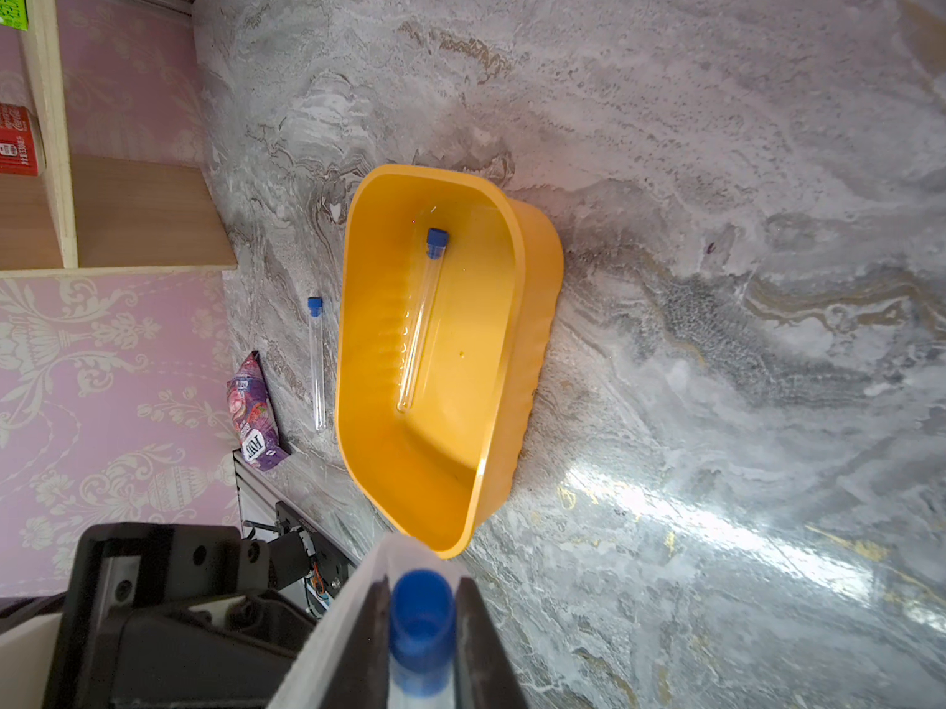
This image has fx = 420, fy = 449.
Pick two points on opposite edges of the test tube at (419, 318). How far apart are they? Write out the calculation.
Actual span ≈ 15.8 cm
Edges: (399, 410), (439, 229)
Span in pixels = √((439 - 399)² + (410 - 229)²) = 185 px
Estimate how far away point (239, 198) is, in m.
0.622
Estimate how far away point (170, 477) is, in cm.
78.2
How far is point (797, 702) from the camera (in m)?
0.210
